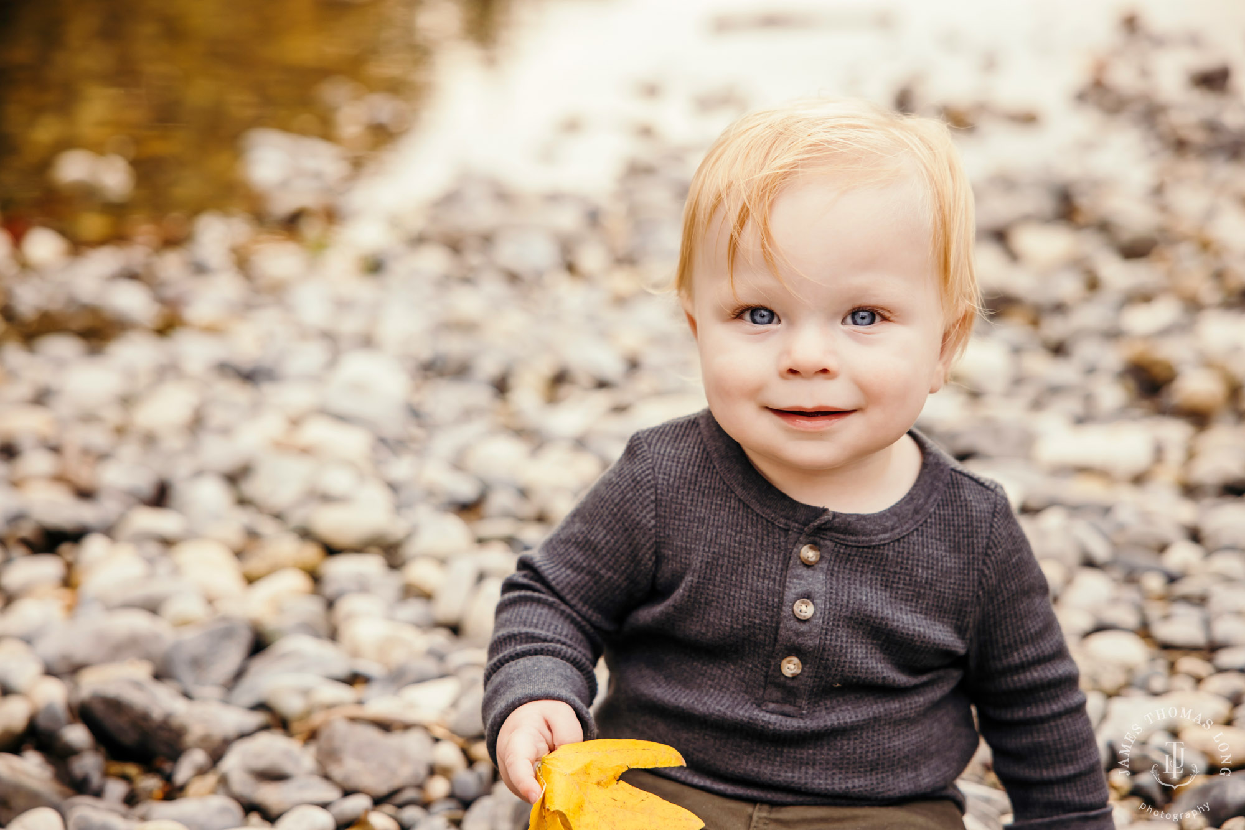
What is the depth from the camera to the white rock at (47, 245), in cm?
439.8
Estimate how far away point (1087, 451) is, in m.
2.984
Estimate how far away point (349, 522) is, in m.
2.600
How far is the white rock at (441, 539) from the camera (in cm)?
260.2
